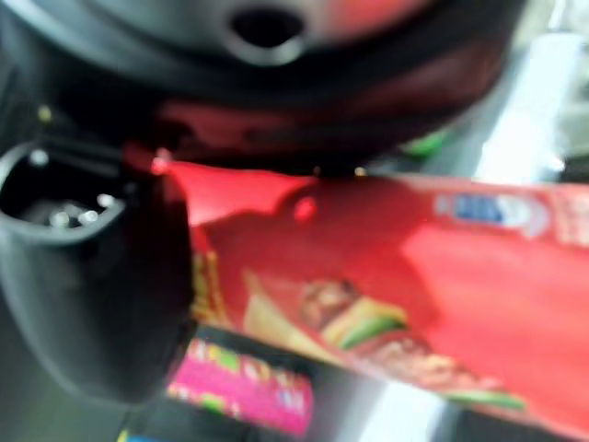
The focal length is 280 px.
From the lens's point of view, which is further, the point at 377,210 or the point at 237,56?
the point at 377,210

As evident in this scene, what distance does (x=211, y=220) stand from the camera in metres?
0.087

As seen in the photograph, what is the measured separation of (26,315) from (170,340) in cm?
3.5

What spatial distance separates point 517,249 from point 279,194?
6.2cm

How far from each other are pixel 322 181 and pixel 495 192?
0.151 feet

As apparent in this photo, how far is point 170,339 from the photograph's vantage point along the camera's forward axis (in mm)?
86

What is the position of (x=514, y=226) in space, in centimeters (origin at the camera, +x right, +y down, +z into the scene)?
(5.3, -0.2, 6.6)

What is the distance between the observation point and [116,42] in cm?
4.2

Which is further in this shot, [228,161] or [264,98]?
[228,161]

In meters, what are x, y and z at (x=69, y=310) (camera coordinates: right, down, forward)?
(-0.050, 0.017, 0.063)

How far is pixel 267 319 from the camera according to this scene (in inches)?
3.32

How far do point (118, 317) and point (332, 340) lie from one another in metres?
0.055

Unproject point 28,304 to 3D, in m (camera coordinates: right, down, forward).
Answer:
(-0.059, 0.016, 0.062)

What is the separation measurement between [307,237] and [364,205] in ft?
0.061

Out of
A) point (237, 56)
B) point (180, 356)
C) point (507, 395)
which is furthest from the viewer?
point (180, 356)

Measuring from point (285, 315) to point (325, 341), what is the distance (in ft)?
0.043

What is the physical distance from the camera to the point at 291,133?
0.058m

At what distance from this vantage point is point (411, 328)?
0.232 feet

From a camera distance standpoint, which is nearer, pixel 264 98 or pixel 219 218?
pixel 264 98

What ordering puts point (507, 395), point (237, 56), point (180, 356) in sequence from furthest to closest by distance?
point (180, 356), point (507, 395), point (237, 56)

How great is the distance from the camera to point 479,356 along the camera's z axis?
6.6 centimetres

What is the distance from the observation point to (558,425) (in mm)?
65

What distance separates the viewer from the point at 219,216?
0.087 m
